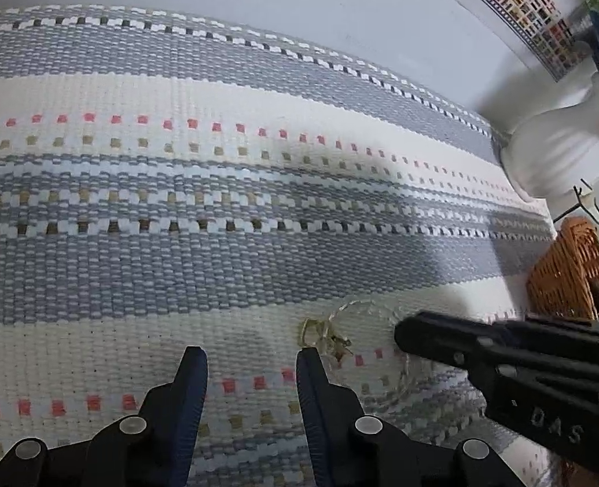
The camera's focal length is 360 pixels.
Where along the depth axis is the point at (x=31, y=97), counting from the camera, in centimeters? 12.3
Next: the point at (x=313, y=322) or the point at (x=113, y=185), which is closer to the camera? point at (x=113, y=185)
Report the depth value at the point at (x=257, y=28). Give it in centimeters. 21.3
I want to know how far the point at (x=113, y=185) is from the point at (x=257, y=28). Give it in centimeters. 15.6
